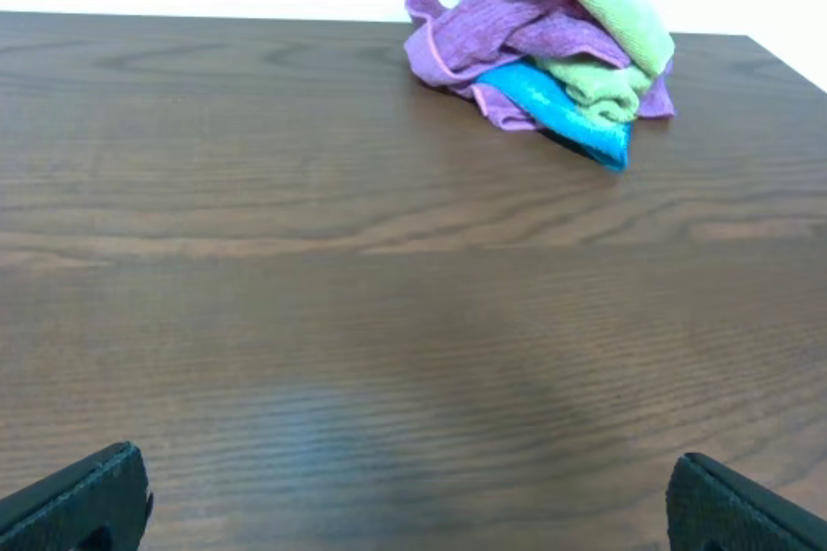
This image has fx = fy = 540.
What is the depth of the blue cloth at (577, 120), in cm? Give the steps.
Real size ≈ 12.6 cm
Opposite edges: (491, 68), (628, 151)
Size in the image = sqrt((628 - 491)^2 + (151 - 68)^2) = 160 px
Distance = focal length * real size / size in the image = 540 * 12.6 / 160 = 42.5 cm
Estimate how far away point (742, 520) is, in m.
0.076
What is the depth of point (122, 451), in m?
0.088
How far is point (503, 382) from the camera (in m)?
0.271
